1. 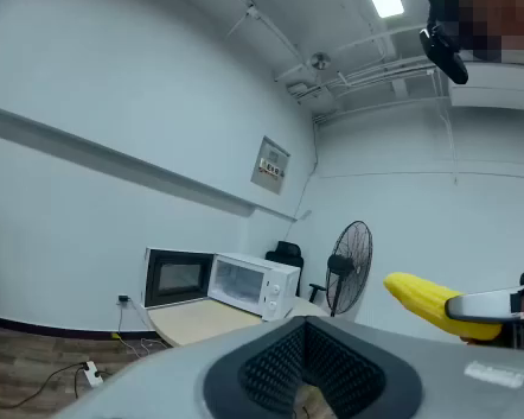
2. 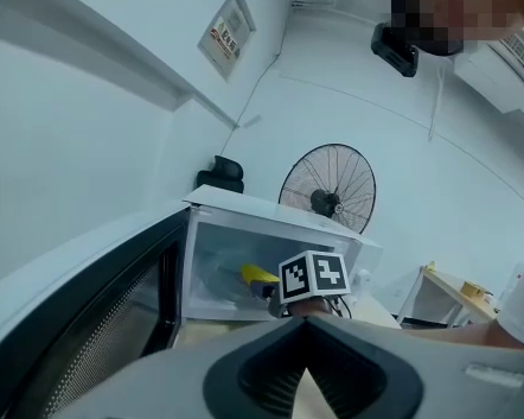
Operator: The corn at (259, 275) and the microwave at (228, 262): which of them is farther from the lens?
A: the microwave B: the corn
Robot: A: the microwave
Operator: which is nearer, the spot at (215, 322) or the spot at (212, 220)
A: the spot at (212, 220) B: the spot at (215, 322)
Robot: A: the spot at (212, 220)
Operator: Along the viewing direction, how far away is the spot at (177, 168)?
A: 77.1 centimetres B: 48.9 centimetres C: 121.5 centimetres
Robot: C: 121.5 centimetres
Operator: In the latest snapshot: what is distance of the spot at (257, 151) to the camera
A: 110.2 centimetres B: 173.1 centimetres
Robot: B: 173.1 centimetres
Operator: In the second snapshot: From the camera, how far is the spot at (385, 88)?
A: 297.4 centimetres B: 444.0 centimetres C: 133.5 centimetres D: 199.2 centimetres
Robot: C: 133.5 centimetres
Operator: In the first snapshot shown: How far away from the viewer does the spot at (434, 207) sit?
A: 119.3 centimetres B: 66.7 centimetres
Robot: A: 119.3 centimetres
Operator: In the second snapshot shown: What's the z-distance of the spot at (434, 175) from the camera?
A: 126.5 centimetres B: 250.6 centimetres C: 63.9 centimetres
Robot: A: 126.5 centimetres
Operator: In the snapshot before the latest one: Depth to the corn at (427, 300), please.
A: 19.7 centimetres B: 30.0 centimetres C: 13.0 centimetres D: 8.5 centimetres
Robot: C: 13.0 centimetres
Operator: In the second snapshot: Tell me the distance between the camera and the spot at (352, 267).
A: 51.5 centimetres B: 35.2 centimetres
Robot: B: 35.2 centimetres
